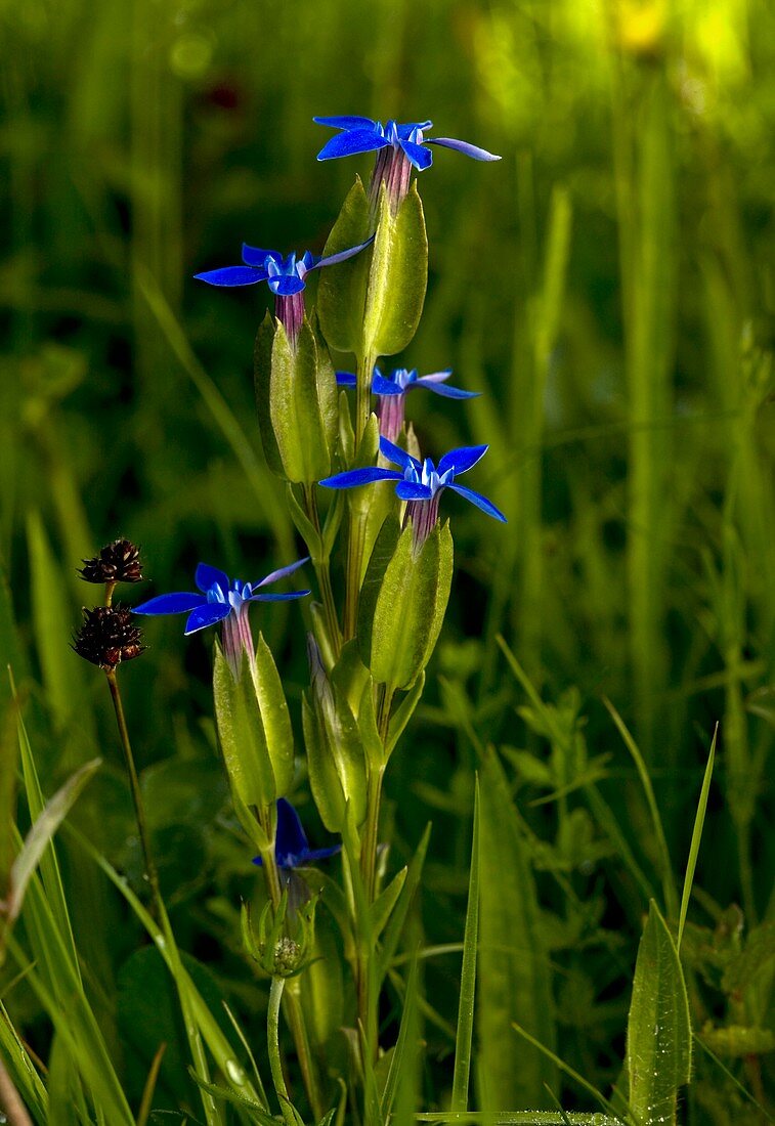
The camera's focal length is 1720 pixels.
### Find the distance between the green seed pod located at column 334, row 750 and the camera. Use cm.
20.6 cm

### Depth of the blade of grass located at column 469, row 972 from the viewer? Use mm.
192 mm

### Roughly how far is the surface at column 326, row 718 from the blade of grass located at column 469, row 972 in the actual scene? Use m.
0.035 m

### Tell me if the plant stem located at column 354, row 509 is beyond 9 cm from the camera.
Yes

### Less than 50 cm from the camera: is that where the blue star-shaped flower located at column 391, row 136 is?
Yes

